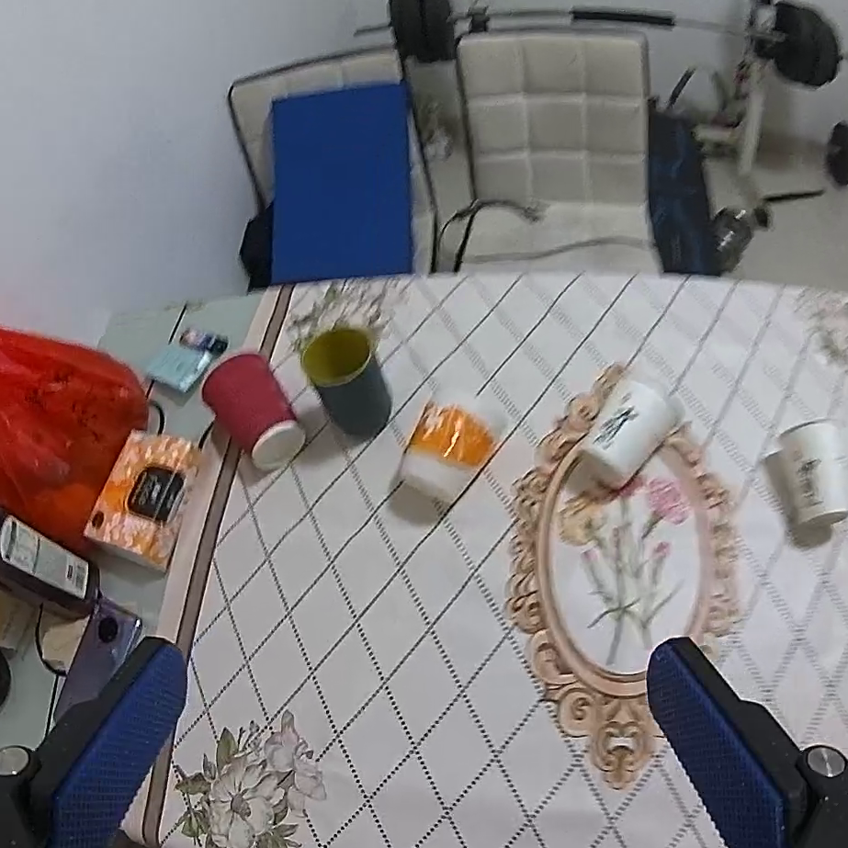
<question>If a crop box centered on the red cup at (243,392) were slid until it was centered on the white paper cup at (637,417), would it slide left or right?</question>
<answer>right</answer>
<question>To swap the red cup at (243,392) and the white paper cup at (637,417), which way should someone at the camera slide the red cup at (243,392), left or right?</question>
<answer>right</answer>
